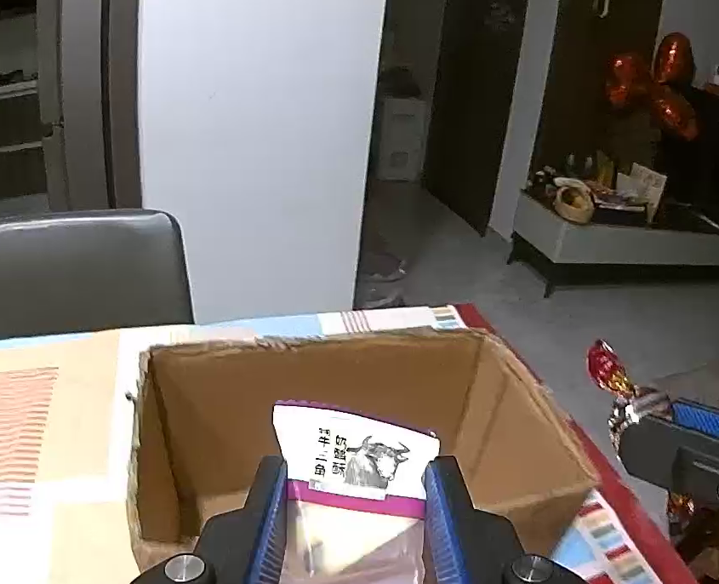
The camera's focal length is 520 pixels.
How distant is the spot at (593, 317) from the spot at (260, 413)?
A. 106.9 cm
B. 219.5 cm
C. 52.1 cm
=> B
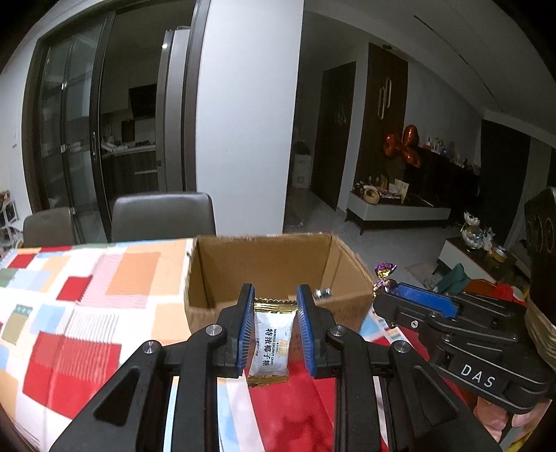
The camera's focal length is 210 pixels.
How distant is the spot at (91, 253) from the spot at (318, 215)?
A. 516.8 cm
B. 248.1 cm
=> B
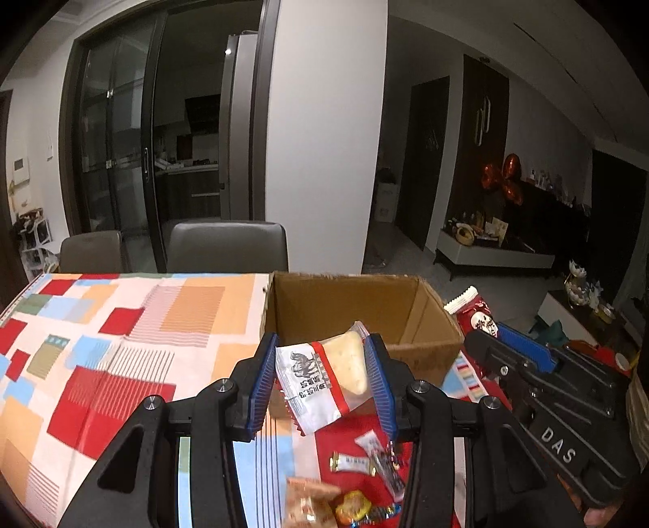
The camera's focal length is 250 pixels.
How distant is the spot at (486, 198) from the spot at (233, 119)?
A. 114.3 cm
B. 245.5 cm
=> B
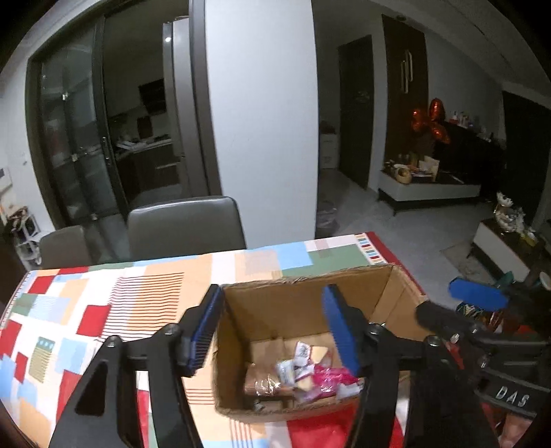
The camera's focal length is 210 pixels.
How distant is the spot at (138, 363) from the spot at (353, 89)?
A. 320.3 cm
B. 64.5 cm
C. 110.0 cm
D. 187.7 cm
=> A
